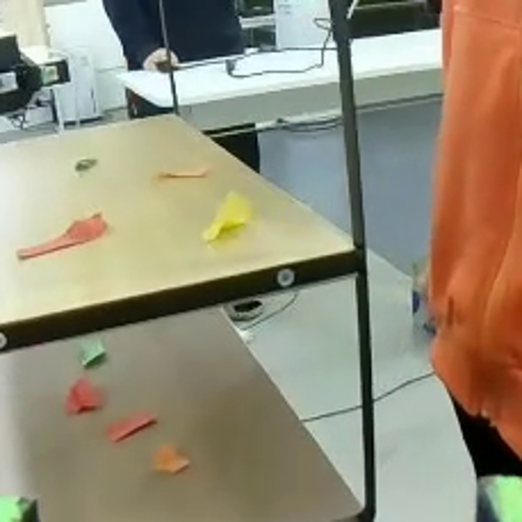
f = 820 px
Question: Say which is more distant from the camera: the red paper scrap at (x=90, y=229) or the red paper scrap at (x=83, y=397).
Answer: The red paper scrap at (x=83, y=397)

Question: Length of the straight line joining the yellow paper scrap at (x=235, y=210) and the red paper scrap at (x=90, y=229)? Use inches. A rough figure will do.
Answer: 3 in

